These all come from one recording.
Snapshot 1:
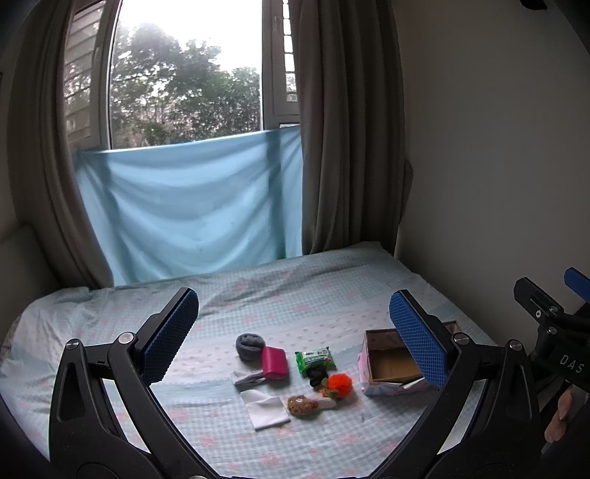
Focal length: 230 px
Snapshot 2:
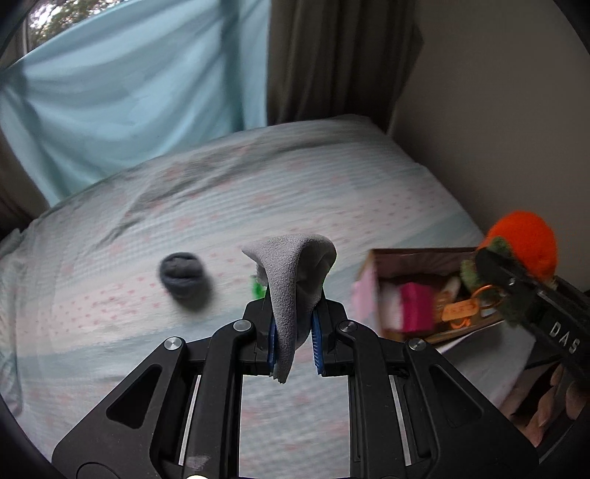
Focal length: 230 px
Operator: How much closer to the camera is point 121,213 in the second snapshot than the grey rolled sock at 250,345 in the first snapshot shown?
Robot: 4.8 inches
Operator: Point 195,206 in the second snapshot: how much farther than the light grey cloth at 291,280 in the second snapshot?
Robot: about 17.3 inches
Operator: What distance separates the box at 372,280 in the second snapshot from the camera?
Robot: about 13.6 inches
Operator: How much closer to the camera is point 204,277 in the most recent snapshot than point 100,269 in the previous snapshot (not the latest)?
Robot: 18.9 inches
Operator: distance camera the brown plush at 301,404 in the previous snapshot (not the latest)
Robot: about 17.8 inches
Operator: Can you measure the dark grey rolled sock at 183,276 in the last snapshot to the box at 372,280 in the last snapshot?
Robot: about 13.0 inches
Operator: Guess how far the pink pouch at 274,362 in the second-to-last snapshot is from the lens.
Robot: about 22.8 inches
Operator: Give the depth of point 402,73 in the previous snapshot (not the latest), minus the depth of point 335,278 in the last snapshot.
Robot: 15.3 inches
